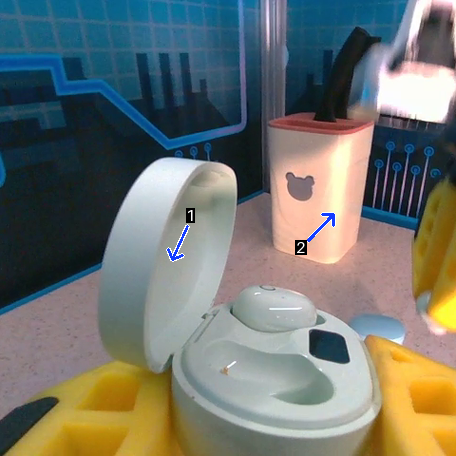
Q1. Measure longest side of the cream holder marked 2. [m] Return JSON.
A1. {"value_m": 0.206}

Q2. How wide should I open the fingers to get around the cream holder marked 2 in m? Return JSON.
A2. {"value_m": 0.143}

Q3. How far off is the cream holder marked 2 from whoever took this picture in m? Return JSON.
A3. {"value_m": 0.532}

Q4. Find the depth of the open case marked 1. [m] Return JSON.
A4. {"value_m": 0.080}

